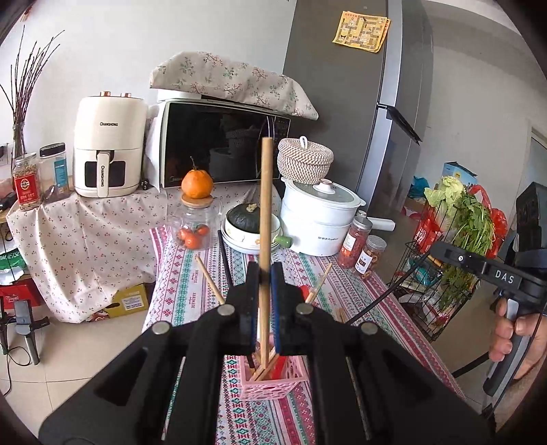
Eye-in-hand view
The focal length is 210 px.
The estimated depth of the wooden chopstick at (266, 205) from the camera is five inches.
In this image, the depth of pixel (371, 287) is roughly twenty inches.
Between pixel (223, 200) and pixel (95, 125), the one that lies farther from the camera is pixel (223, 200).
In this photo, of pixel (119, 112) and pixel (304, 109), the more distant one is pixel (304, 109).
